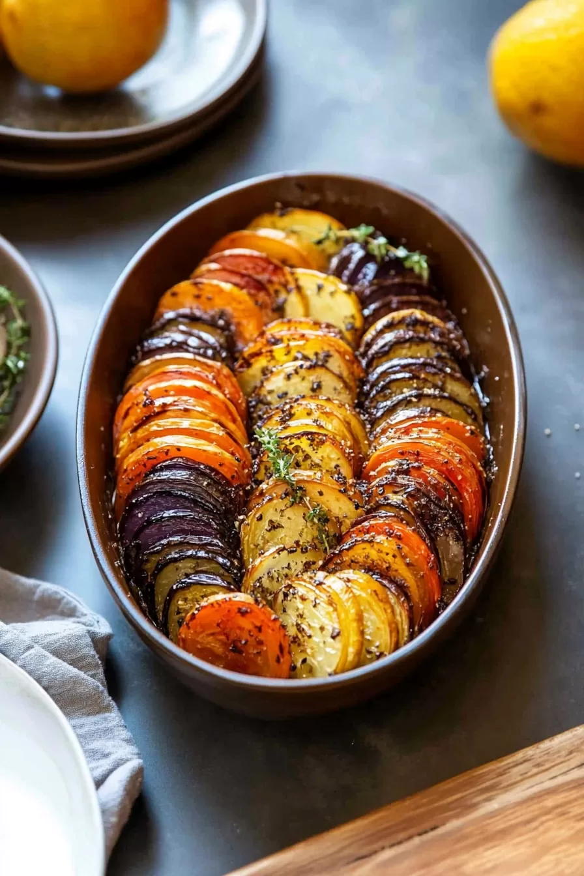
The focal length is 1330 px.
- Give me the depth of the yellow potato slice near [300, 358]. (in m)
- The yellow potato slice near [300, 358] sits about 0.605m away.
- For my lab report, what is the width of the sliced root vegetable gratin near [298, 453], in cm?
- The sliced root vegetable gratin near [298, 453]: about 16.2cm.
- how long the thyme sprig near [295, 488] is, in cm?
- Roughly 5.9cm.
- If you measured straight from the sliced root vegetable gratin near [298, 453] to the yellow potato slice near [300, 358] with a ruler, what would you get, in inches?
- I'd say 2.1in.
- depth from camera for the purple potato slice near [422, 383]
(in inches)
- Somewhere near 23.6in.
